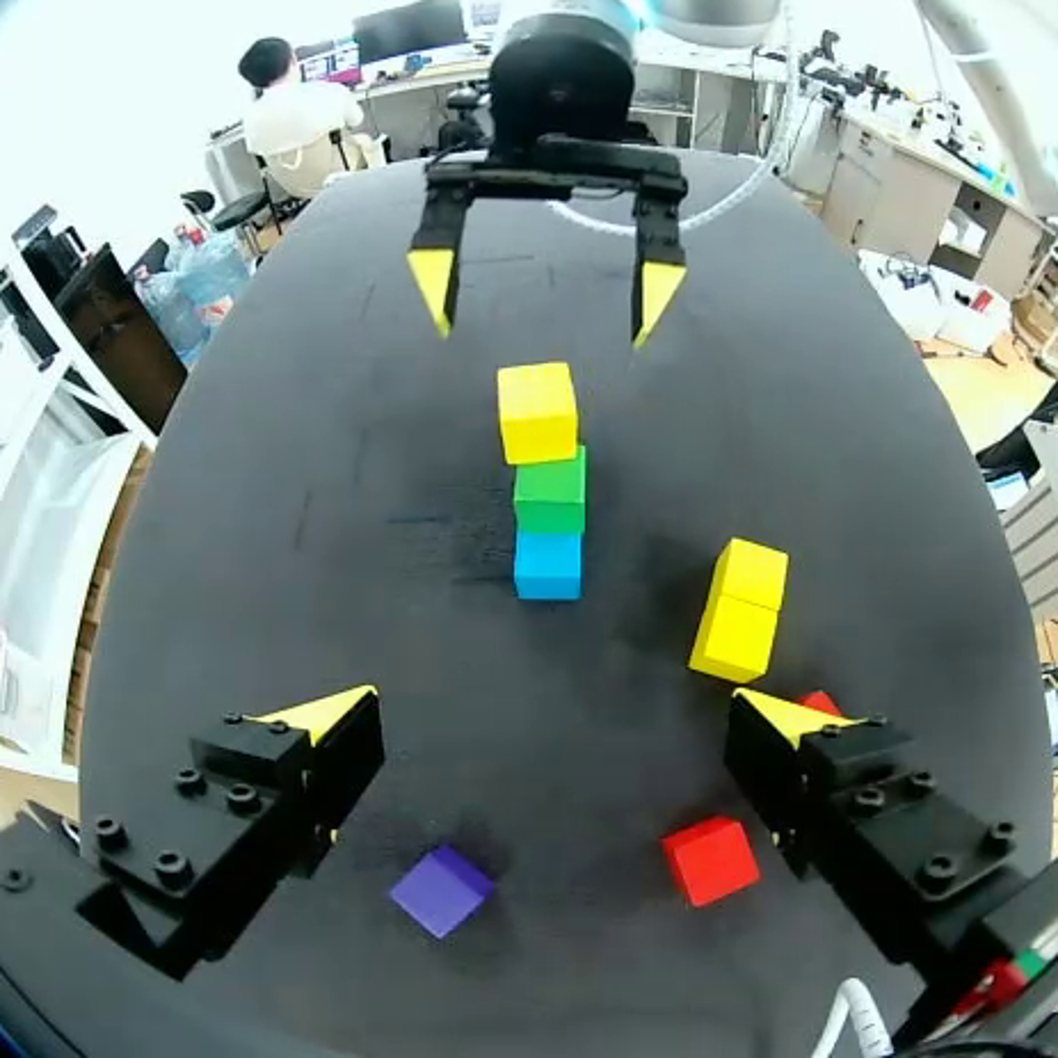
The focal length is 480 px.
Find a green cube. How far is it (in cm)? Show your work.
Location: (547, 487)
Opposite edges: (515, 490), (586, 490)
Span in the image = 586 - 515 = 71 px
Actual span ~ 3.0 cm
Distance from the camera = focal length * actual span / span in the image = 480 * 3.0 / 71 = 20.3 cm
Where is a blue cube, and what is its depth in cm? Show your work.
Location: (547, 556)
Opposite edges: (515, 565), (581, 565)
Span in the image = 581 - 515 = 66 px
Actual span ~ 3.0 cm
Distance from the camera = focal length * actual span / span in the image = 480 * 3.0 / 66 = 21.8 cm
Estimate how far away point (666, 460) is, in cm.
28.1
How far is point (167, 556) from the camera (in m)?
0.258
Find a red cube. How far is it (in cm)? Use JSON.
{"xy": [709, 853], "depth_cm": 15.4}
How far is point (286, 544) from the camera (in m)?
0.261
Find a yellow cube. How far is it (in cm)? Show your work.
Location: (538, 396)
Opposite edges: (532, 367), (543, 460)
Span in the image = sqrt((543 - 532)**2 + (460 - 367)**2) = 94 px
Actual span ~ 4.0 cm
Distance from the camera = focal length * actual span / span in the image = 480 * 4.0 / 94 = 20.4 cm
